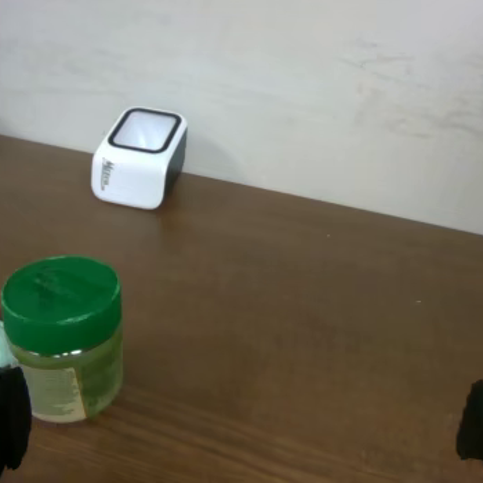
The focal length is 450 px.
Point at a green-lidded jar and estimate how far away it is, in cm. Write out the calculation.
Position in the image: (61, 291)
Opposite edges: (60, 257), (63, 421)
Span in the image = √((63 − 60)² + (421 − 257)²) = 164 px
True span ≈ 10.0 cm
Distance = focal length × true span / span in the image = 450 × 10.0 / 164 = 27.4 cm
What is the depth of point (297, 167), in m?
0.62
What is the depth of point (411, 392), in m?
0.34
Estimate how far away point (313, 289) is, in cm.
44.2
